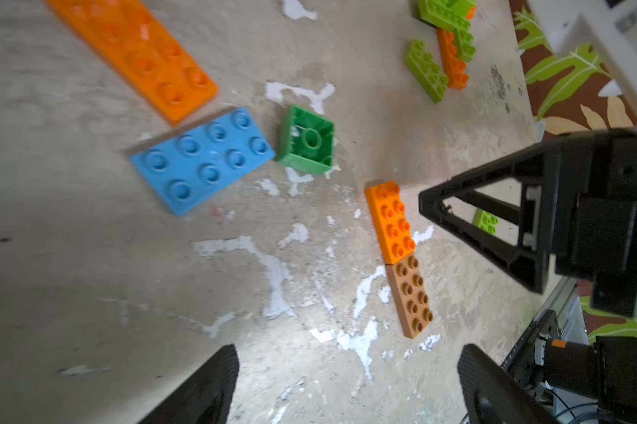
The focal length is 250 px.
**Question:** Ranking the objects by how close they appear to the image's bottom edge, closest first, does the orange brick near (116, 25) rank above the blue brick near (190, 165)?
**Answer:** no

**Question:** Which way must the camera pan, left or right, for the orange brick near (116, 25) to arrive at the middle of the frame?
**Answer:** left

